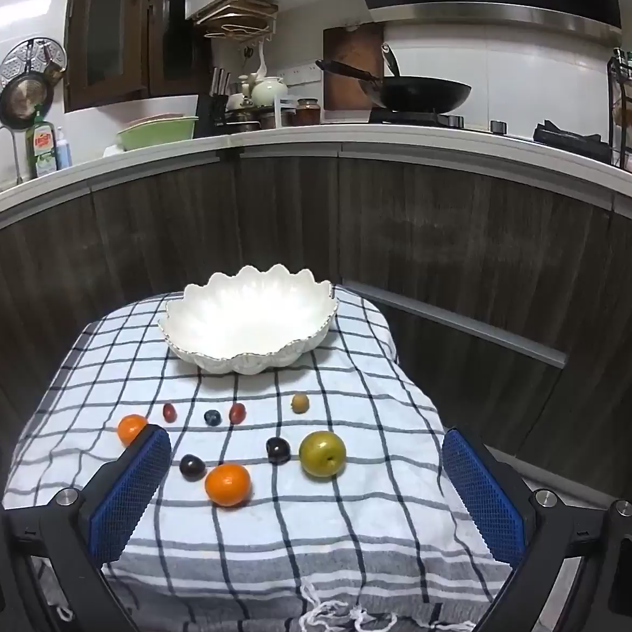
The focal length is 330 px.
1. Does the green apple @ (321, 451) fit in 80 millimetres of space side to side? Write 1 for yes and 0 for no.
1
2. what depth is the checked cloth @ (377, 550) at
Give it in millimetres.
About 236 millimetres.
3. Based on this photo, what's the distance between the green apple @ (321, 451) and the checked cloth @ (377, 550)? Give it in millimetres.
About 113 millimetres.
